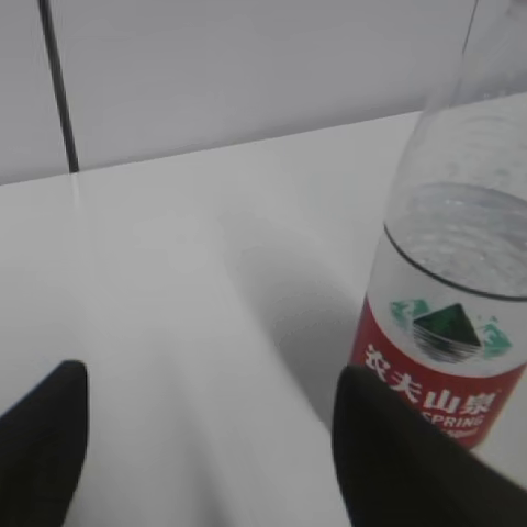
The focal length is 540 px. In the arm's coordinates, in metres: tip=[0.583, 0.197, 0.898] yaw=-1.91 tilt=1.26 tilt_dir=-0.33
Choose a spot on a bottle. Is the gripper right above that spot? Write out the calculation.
Bottle: pixel (459, 331)
Going straight down, the gripper lands: below the image
Error right in the image ≈ 0.078 m
Error up in the image ≈ 0.044 m
Image right, in the arm's axes = (cos(yaw), sin(yaw)) = (cos(-1.91), sin(-1.91)) = (-0.333, -0.943)
Image up, in the arm's axes = (-sin(yaw), cos(yaw)) = (0.943, -0.333)
Move = error right × image right + error up × image up = 0.078 × (-0.333, -0.943) + 0.044 × (0.943, -0.333) = (0.016, -0.088) m
New position = tip + move = (0.583, 0.197) + (0.016, -0.088) = (0.599, 0.109) m
Length of the move = √(0.016² + (-0.088)²) = 0.089 m
Lined up (within 0.02 m)? 0.089 ≥ 0.02, so no
